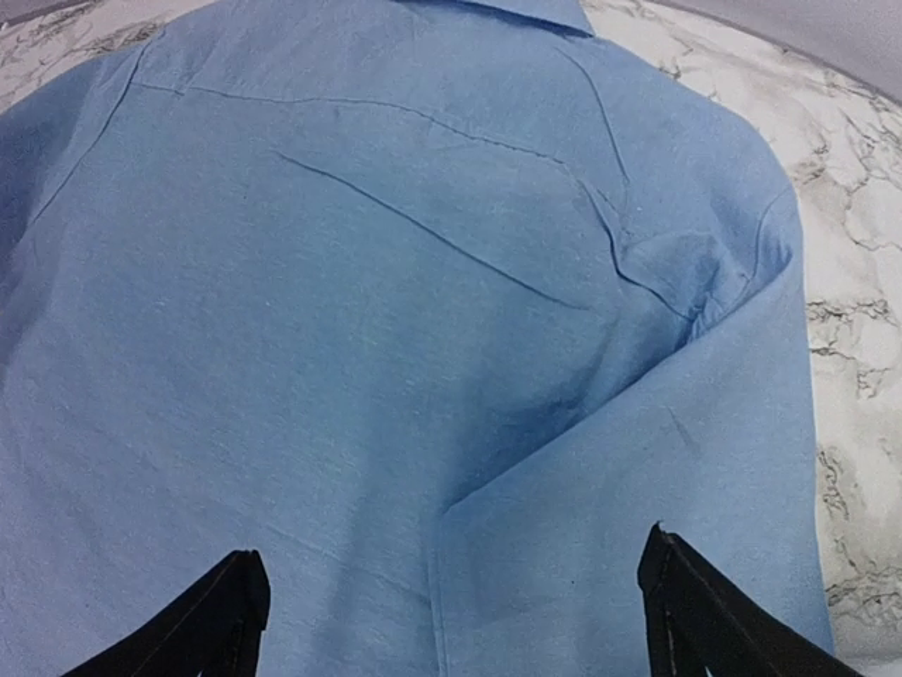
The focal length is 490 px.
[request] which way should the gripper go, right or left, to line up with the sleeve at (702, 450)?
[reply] right
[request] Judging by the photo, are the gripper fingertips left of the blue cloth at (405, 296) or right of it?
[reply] right
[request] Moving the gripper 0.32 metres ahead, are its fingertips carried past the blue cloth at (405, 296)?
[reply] yep
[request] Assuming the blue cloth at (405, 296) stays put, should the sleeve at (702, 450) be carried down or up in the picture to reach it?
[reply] up
